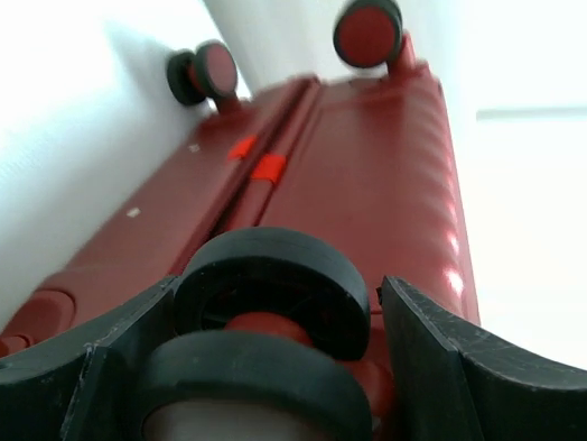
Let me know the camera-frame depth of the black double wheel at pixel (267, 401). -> Maybe 3.1 in.
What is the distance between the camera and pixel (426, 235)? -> About 7.5 in from the camera.
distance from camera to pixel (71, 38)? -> Its depth is about 12.3 in.
